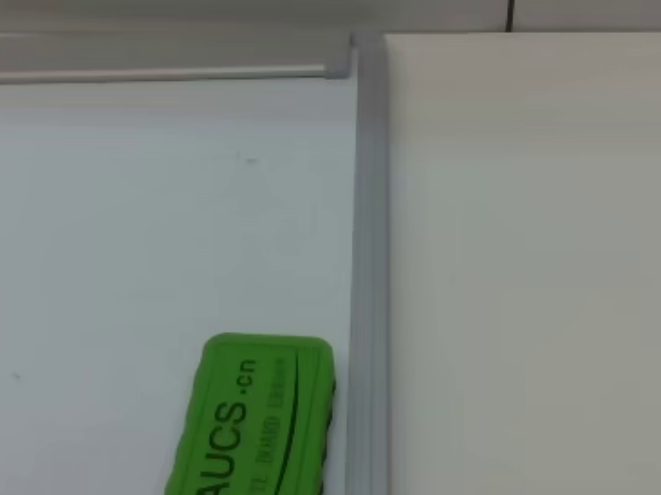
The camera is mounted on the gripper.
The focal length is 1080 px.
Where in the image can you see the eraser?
(250, 452)
